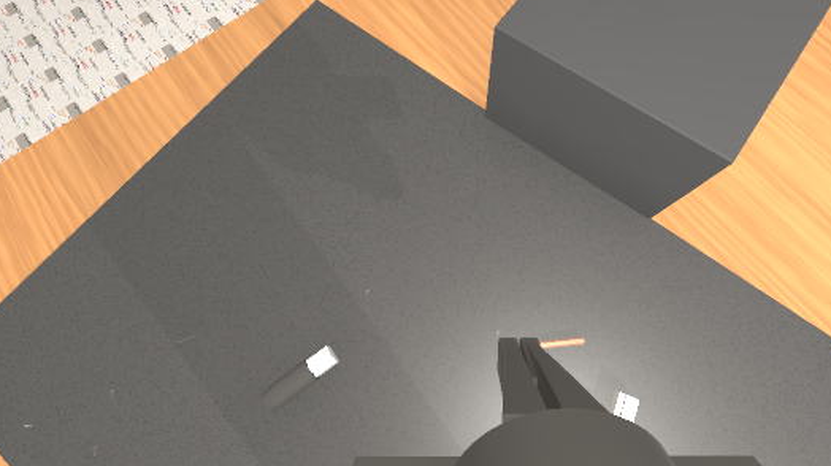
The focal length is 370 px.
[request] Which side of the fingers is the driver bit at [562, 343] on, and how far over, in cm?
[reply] right 4.0 centimeters
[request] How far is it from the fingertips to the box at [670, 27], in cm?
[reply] 18.6 centimeters
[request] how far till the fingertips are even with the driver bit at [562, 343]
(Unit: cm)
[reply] 6.0 centimeters
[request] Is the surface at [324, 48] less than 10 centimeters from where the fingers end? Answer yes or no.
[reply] no
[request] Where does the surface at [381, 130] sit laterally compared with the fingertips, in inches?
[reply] left 3.2 inches
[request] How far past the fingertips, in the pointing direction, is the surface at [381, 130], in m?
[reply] 0.151 meters
